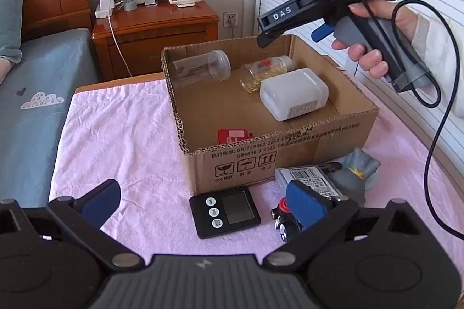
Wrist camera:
Q1. Is the pink cloth near column 118, row 133 found to the left or right of the black timer in this wrist-cam image?
A1. left

Q2. width of the black timer less than 0.1 m? Reply YES or NO.
A2. YES

Q3. The cardboard box near column 317, row 136 doesn't move. Which direction in the frame, up or down, does the black timer have to travel to reach it?
A3. up

